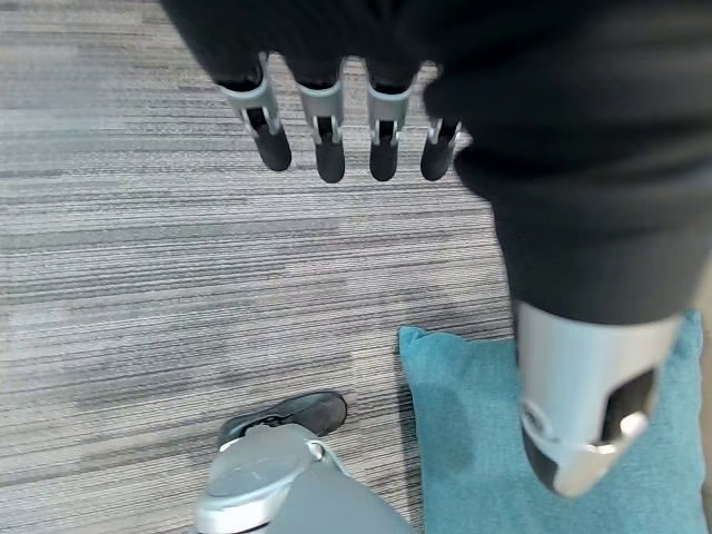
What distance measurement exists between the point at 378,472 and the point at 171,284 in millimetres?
430

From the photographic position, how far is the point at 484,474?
1.432 ft

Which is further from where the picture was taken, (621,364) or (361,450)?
(361,450)

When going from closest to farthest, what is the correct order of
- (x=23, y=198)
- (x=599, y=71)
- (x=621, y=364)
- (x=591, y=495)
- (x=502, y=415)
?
(x=599, y=71) → (x=621, y=364) → (x=591, y=495) → (x=502, y=415) → (x=23, y=198)

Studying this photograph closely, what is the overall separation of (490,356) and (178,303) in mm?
454

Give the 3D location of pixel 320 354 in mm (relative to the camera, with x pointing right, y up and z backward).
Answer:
(-69, -108, -557)

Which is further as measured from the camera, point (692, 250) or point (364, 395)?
point (364, 395)

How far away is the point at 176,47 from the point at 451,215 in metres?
0.545

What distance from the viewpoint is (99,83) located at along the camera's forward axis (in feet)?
1.778

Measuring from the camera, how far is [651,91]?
0.045m

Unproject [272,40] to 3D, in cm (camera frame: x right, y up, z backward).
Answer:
(-2.0, 5.5, -7.8)

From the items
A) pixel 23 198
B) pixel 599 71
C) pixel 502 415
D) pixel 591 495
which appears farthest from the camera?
pixel 23 198

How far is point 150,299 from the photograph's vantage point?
513 millimetres

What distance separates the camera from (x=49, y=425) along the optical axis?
1.514 feet

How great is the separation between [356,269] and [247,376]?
241 millimetres

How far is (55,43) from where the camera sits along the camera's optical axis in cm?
53.5

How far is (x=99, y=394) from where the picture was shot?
18.89 inches

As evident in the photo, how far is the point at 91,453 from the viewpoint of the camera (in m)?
0.468

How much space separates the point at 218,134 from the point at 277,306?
0.300 metres

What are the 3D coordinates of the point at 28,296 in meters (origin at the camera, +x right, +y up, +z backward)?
(-0.462, -0.013, -0.479)

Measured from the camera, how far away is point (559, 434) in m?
0.083
